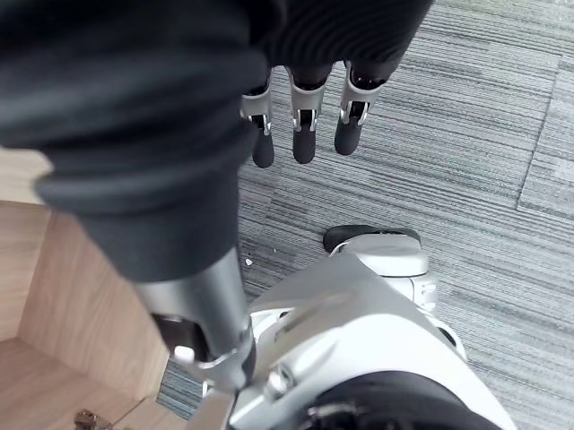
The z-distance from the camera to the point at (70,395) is 51 cm.
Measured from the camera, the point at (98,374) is 59 cm away.
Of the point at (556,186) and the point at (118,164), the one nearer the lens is the point at (118,164).
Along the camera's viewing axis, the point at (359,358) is 10 cm out.
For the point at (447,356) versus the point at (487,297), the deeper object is the point at (487,297).
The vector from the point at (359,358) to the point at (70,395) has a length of 66 cm.
